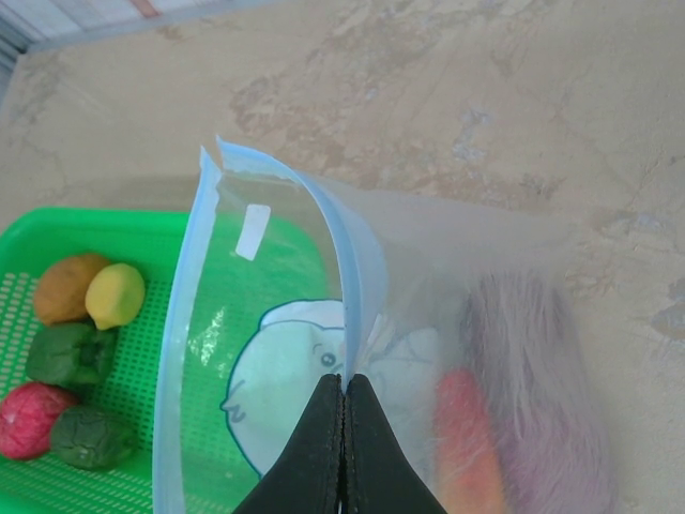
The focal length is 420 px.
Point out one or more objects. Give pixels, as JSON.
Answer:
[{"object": "zip-top bag", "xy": [269, 375]}]

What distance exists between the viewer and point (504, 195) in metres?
0.37

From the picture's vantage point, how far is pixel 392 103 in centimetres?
43.7

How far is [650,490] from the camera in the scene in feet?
0.93

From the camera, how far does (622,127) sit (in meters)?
0.35

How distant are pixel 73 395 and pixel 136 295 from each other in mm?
117

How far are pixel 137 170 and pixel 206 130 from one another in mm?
105

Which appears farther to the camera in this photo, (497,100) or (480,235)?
(497,100)

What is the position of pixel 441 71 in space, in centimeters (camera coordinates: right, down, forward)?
(10.4, -18.7, 42.9)

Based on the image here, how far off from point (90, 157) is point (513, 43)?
54.0 cm

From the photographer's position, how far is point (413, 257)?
1.238ft

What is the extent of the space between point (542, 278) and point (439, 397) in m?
0.13

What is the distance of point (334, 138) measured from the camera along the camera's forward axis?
1.470ft

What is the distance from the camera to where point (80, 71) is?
0.63 m

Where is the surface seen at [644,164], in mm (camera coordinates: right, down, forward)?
(250, -74, 342)

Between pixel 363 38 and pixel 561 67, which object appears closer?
pixel 561 67

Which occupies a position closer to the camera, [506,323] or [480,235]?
[506,323]

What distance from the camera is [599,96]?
0.37m
